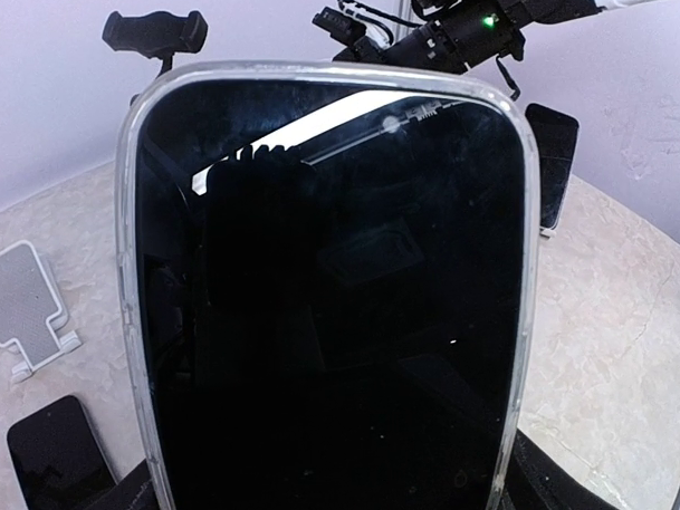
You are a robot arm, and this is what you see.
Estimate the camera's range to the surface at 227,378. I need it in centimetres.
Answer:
6.2 centimetres
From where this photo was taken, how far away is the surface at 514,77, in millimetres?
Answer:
617 millimetres
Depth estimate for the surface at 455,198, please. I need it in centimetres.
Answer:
6.5 centimetres
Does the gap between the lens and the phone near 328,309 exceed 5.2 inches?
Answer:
nope
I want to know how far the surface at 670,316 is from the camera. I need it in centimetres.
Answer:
33.1 centimetres
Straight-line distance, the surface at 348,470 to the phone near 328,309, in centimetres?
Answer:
3.1 centimetres
